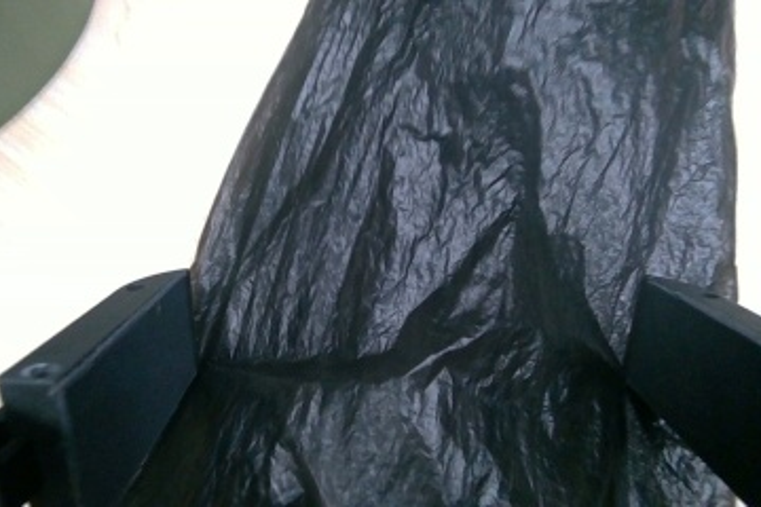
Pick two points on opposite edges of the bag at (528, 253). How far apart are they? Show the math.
True span ≈ 11.2 cm
Edge pixels: (197, 253), (734, 253)
Apparent span = 734 − 197 = 537 px
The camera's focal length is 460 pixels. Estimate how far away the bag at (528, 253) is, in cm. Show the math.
Depth = focal length × true span / apparent span = 460 × 11.2 / 537 = 9.6 cm
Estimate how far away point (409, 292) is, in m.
0.093
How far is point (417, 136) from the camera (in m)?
0.106
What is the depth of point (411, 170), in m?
0.102
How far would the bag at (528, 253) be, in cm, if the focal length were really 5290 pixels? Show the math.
Depth = focal length × true span / apparent span = 5290 × 11.2 / 537 = 110.3 cm
